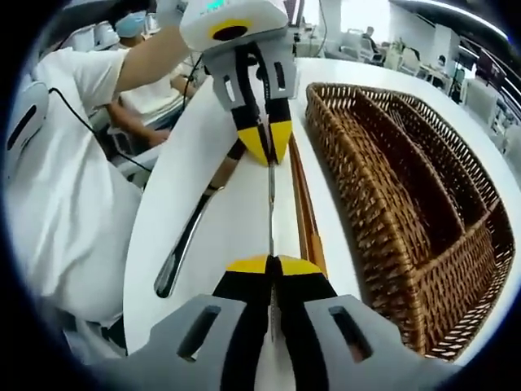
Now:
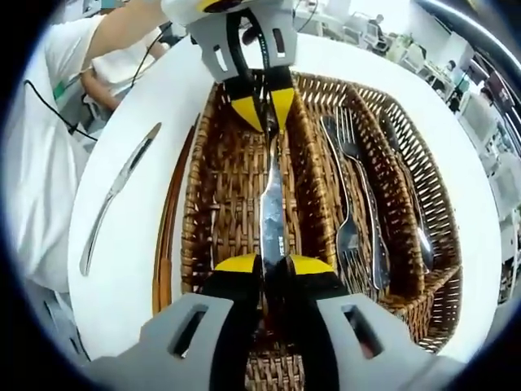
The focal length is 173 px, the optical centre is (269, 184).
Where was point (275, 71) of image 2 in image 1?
moved
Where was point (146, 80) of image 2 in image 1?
[197, 105]
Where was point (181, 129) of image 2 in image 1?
hidden
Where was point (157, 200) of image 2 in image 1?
[280, 192]
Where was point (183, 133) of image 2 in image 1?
hidden
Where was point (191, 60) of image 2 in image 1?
hidden
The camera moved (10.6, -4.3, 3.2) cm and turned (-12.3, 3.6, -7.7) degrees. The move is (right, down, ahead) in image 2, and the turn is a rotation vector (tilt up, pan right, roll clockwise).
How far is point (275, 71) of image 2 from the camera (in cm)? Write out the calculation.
Same point in image 1: it moved, so can't triangulate
Estimated depth ≈ 11.8 cm
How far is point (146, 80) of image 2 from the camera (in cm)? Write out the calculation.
Same point in image 1: (197, 105)
Lens distortion: too large to triangulate
Estimated depth ≈ 23.9 cm
